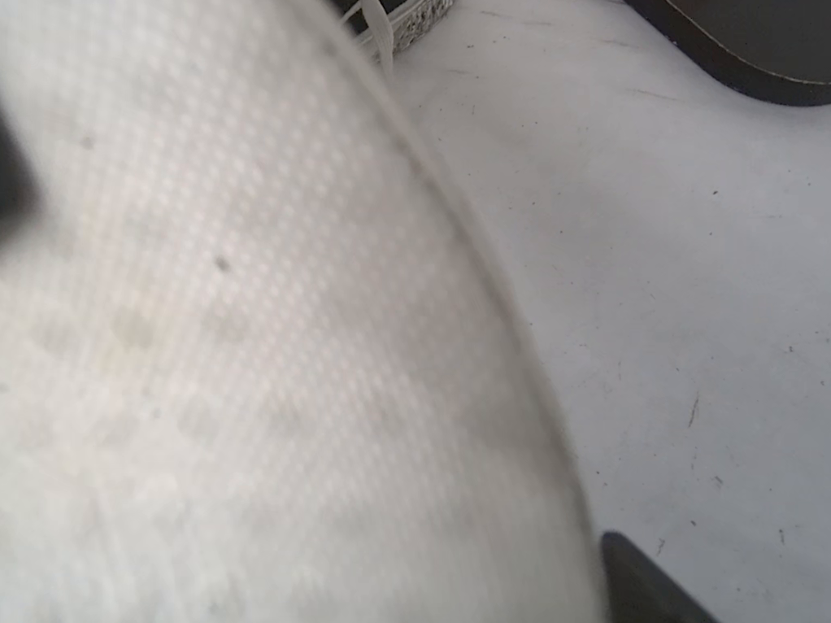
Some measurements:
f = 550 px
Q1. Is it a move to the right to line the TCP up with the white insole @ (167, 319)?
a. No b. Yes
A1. a

